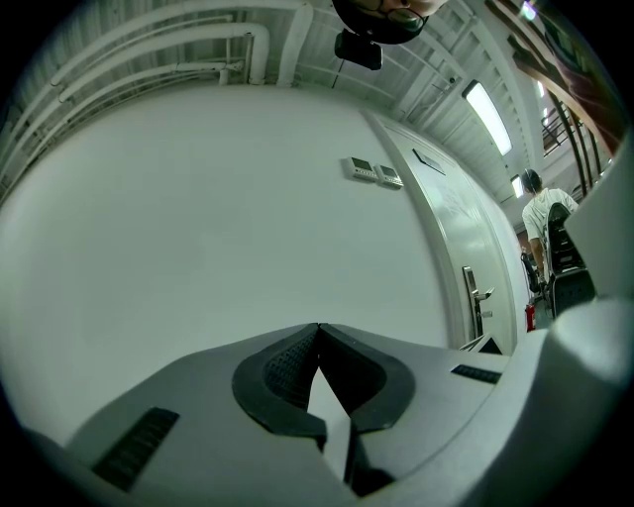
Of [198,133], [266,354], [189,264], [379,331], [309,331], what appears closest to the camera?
[266,354]

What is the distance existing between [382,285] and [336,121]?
2.304 feet

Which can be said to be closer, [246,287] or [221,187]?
[246,287]

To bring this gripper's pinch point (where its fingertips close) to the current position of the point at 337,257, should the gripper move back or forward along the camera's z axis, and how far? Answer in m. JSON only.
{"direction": "forward", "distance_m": 0.186}

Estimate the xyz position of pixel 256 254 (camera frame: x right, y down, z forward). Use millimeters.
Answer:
(-107, 6, 254)

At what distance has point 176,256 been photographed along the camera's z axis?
21.1cm

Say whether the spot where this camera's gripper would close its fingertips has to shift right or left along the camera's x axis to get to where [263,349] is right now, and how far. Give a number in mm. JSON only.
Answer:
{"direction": "left", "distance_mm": 37}

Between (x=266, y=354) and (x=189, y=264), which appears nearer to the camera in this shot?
(x=266, y=354)

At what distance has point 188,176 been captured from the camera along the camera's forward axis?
0.876ft

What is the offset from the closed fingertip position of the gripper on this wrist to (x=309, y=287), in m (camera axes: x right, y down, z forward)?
(-0.021, 0.011, 0.150)

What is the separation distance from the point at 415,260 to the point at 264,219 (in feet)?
1.272

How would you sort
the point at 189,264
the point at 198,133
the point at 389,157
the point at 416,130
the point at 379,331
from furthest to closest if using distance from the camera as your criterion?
the point at 416,130 → the point at 389,157 → the point at 198,133 → the point at 379,331 → the point at 189,264

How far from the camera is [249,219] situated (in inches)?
10.75

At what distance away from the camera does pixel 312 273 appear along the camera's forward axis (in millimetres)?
270

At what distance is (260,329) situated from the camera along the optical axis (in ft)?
0.701

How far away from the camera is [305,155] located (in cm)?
38.7

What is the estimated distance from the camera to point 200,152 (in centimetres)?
29.9

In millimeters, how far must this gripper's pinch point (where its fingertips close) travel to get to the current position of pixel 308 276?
158

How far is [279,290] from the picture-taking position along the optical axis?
24.4cm

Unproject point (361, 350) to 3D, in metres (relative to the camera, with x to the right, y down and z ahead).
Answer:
(0.023, 0.052, 0.069)

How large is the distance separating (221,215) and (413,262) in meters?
0.465

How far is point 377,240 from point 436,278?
230 mm

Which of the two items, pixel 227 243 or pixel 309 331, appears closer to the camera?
pixel 309 331

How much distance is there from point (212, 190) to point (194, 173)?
8.4 cm

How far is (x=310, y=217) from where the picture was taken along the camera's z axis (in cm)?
31.4

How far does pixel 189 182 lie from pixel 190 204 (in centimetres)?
6.8

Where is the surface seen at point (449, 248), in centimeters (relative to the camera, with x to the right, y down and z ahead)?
(42.9, -1.1, 39.3)
